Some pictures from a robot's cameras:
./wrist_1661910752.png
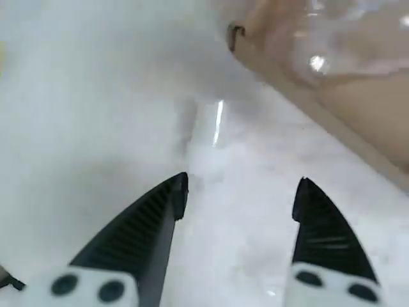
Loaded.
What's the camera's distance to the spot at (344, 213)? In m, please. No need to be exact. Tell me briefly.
0.17 meters.

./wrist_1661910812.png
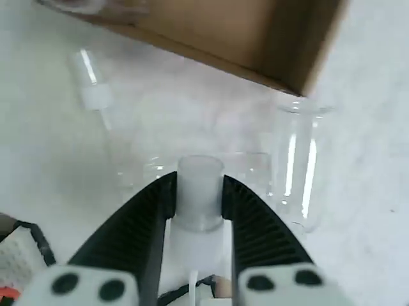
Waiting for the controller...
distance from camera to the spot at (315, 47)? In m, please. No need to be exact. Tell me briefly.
It's 0.16 meters away.

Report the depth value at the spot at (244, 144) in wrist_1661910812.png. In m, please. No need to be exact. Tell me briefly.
About 0.22 meters.

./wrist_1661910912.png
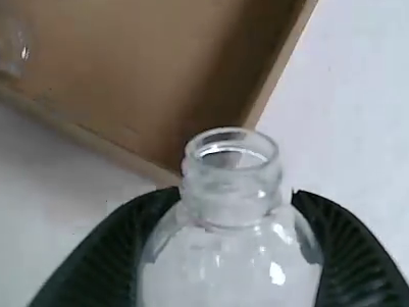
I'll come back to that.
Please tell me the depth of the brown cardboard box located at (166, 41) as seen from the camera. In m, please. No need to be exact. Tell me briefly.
The brown cardboard box located at (166, 41) sits about 0.24 meters away.

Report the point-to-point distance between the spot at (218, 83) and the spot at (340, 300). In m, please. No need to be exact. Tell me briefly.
Estimated: 0.17 meters.

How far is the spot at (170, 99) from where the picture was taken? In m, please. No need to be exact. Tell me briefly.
Maybe 0.24 meters.

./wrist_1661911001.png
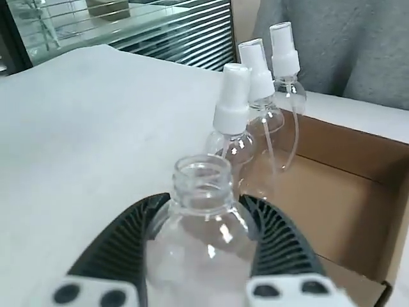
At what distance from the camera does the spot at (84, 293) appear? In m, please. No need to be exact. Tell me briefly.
I'd say 0.07 meters.

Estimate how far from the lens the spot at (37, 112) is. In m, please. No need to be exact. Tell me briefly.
Maybe 0.41 meters.

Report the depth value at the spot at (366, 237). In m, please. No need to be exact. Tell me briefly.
I'd say 0.24 meters.

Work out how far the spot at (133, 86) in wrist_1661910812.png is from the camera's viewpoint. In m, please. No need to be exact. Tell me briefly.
That's 0.21 meters.

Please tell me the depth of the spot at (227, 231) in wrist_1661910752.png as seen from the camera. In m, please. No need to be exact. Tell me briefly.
Close to 0.17 meters.

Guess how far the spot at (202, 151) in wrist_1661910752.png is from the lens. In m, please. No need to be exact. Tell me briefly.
Its depth is about 0.17 meters.

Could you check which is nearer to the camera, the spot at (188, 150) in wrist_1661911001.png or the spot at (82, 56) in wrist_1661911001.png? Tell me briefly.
The spot at (188, 150) in wrist_1661911001.png is in front.

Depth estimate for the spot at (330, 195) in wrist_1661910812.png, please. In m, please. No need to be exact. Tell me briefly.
Approximately 0.24 meters.

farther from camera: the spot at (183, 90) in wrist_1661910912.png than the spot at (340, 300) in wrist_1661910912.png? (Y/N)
Y.

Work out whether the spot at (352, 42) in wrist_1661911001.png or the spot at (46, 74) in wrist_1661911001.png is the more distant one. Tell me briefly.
The spot at (46, 74) in wrist_1661911001.png.

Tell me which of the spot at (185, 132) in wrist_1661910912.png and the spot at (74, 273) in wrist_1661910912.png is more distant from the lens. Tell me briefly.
The farther one is the spot at (185, 132) in wrist_1661910912.png.

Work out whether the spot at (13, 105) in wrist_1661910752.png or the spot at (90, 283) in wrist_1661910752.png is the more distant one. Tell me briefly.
The spot at (13, 105) in wrist_1661910752.png lies farther out.

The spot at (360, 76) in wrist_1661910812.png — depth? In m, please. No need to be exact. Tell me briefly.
Around 0.20 meters.

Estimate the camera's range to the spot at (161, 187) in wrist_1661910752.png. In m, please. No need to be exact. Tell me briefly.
It's 0.12 meters away.

